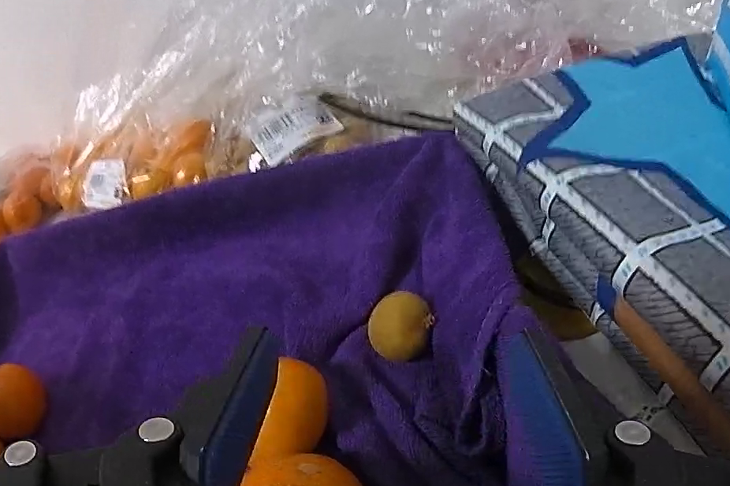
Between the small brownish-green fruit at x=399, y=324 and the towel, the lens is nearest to the small brownish-green fruit.
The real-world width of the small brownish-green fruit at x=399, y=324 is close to 2.3cm.
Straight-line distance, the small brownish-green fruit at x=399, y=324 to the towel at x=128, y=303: 16.7cm.
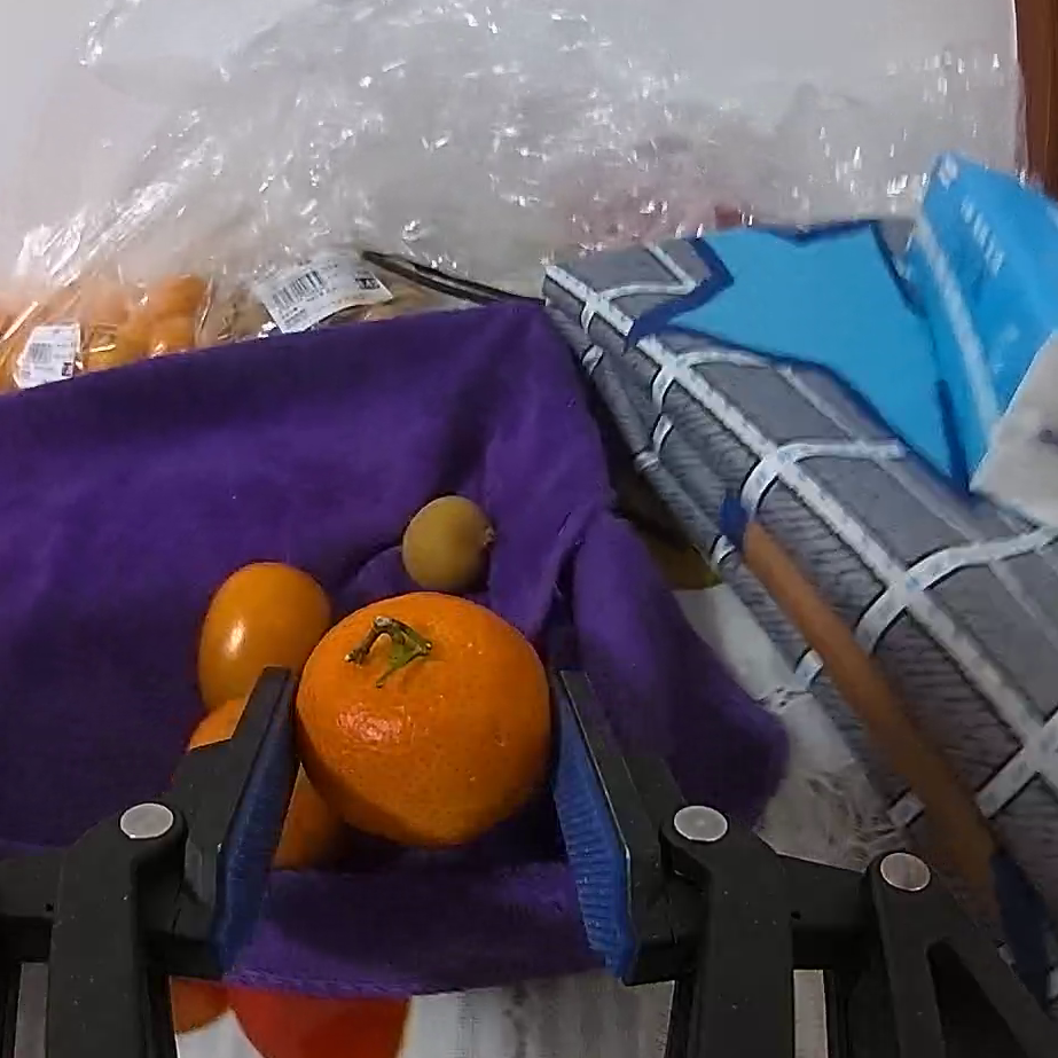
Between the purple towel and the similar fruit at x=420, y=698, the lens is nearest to the similar fruit.
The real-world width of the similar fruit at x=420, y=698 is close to 3.9cm.
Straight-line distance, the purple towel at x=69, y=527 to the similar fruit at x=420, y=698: 20.5cm.
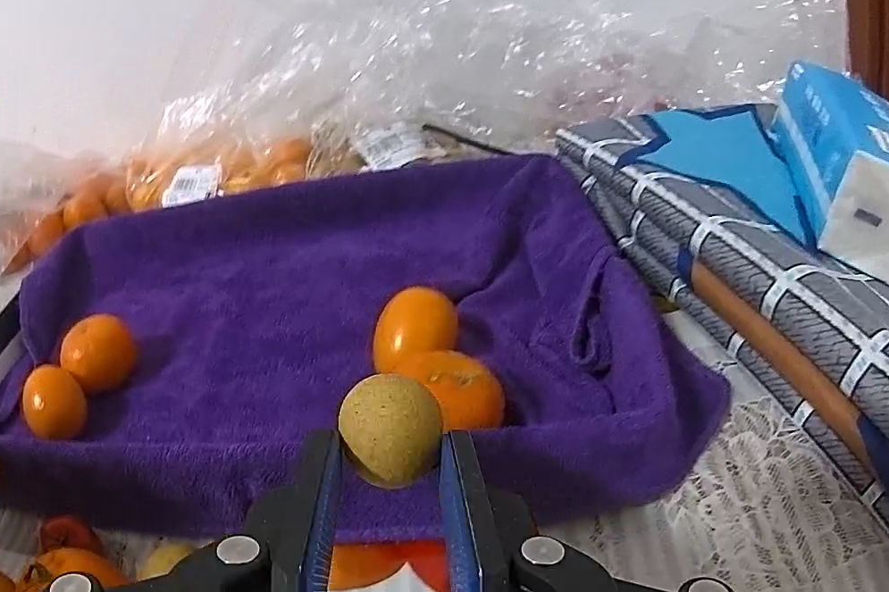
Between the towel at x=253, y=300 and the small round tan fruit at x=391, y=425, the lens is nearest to the small round tan fruit.
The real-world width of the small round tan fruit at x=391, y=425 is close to 2.2cm.
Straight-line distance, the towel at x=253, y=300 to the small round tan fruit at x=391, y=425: 19.2cm.
